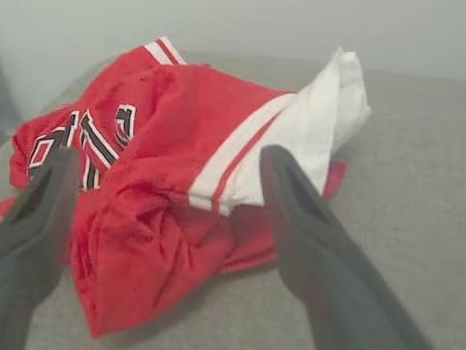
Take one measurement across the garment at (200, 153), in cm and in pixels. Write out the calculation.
True span ≈ 14.6 cm
Edge pixels: (147, 45), (255, 265)
Apparent span = √((255 - 147)² + (265 - 45)²) = 245 px
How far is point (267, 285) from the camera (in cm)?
23.1
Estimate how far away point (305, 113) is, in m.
0.244
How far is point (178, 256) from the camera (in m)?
0.205
